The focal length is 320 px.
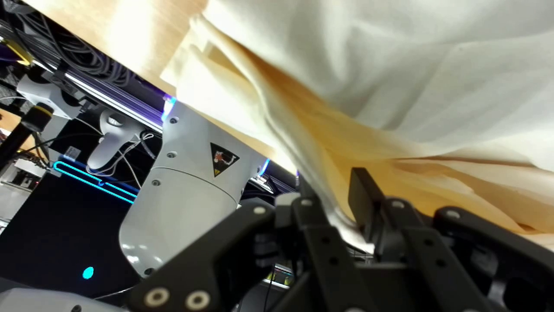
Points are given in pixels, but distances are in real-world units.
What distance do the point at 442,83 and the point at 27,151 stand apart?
0.823m

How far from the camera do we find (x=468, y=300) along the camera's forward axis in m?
0.073

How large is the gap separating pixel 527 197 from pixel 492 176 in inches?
1.22

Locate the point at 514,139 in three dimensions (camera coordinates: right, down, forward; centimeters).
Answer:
(12.7, -0.9, 17.0)

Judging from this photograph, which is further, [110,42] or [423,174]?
[110,42]

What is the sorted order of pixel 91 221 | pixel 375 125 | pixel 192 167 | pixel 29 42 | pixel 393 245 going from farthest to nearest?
1. pixel 91 221
2. pixel 29 42
3. pixel 192 167
4. pixel 375 125
5. pixel 393 245

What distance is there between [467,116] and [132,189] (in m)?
0.922

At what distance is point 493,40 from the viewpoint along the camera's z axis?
0.134 m

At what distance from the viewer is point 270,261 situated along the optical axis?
120mm

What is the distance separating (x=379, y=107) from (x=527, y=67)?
63 mm

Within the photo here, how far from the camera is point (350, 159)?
0.630 feet

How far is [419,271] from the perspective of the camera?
8.8cm

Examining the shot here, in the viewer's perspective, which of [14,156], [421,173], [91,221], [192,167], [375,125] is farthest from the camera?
[91,221]

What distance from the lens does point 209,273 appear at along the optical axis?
87 millimetres

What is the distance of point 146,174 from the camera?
858 millimetres

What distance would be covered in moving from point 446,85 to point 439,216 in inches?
2.59

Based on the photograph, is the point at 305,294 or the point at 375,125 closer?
the point at 305,294

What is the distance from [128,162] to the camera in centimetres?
79.8

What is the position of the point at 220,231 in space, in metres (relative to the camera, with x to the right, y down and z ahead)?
(-0.019, 0.025, 0.106)

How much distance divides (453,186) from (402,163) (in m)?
0.035

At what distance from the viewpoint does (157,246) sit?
32.9cm

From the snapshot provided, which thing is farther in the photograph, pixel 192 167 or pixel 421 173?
pixel 192 167

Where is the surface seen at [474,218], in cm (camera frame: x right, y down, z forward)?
(7.3, 2.3, 11.8)
